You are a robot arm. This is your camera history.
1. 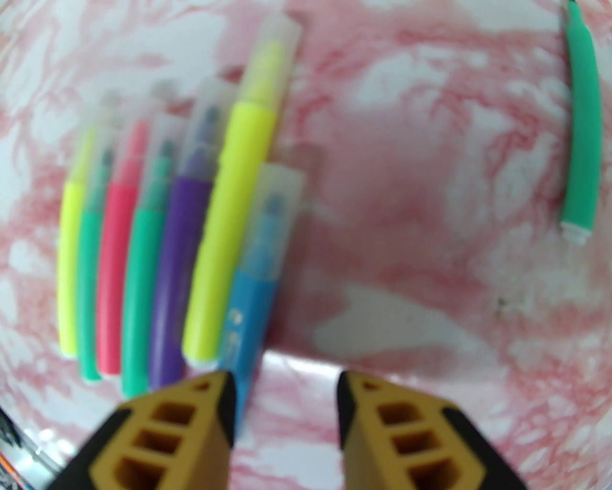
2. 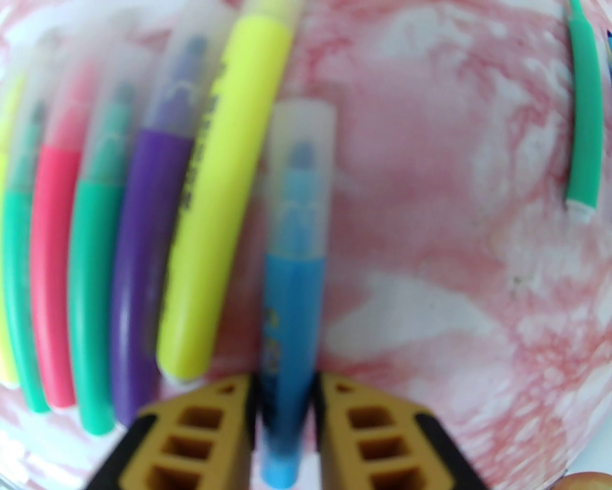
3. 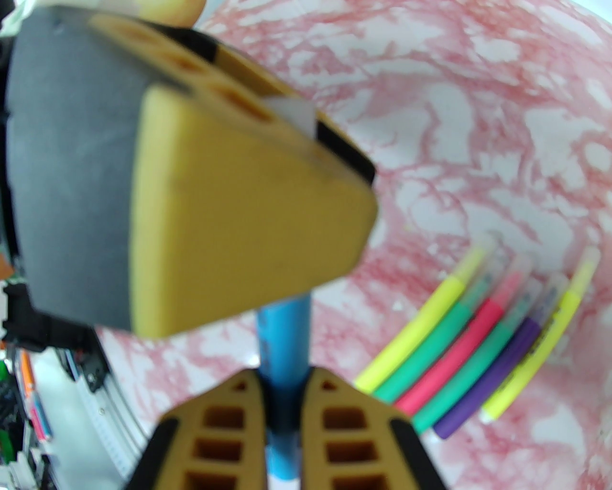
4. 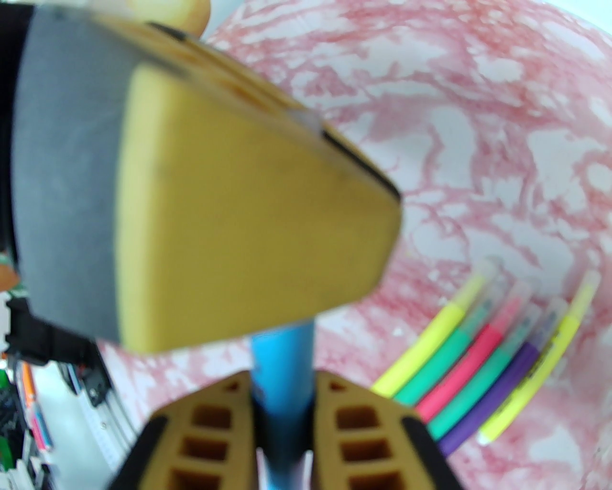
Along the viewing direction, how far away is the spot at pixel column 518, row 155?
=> Around 18.6 centimeters.
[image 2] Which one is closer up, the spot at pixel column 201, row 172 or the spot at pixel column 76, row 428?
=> The spot at pixel column 201, row 172 is closest.
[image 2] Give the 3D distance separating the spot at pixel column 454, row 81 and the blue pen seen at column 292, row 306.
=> Close to 8.0 centimeters.
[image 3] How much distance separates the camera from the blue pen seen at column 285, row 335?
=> Estimated at 7.4 centimeters.
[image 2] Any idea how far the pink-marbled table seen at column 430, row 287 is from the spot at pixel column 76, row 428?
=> That's roughly 15.9 centimeters.
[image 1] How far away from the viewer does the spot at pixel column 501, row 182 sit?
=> I'd say 9.3 centimeters.
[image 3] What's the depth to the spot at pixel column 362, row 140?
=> 24.9 centimeters, roughly.
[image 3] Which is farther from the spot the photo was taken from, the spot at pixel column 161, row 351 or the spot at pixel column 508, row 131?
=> Looks like the spot at pixel column 161, row 351.
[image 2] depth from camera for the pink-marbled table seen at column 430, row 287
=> That's 9.0 centimeters.
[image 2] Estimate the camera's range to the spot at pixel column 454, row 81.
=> Around 7.8 centimeters.
